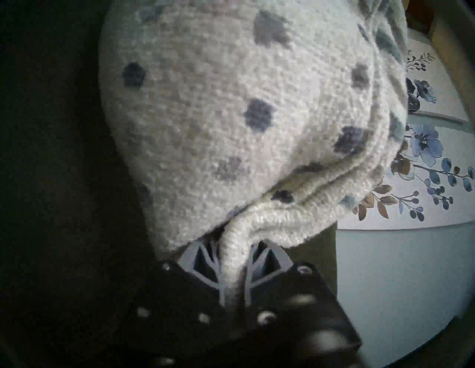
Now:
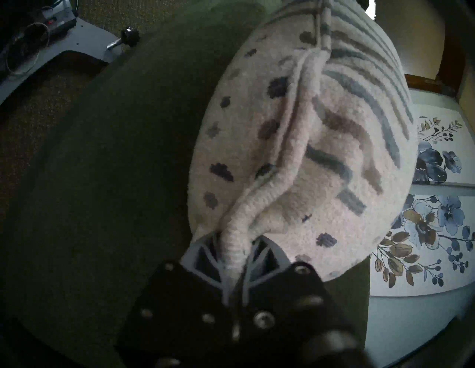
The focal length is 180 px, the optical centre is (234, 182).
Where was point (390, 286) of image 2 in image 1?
[361, 219]
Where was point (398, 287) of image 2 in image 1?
[370, 219]
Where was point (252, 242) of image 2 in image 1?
moved
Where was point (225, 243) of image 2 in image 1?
moved
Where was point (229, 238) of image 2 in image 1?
moved
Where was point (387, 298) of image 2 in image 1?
[358, 231]
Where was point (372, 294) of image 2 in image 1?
[340, 227]
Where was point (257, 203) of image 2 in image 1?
moved
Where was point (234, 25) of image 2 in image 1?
out of view
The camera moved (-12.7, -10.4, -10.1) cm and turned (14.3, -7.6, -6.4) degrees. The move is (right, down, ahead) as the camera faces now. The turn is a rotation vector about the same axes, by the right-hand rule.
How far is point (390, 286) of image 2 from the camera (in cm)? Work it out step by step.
Same point in image 1: (361, 219)
Lens distortion: too large to triangulate
Depth ≈ 76.7 cm
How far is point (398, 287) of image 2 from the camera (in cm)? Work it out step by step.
Same point in image 1: (370, 219)
Lens distortion: too large to triangulate
Depth ≈ 74.8 cm
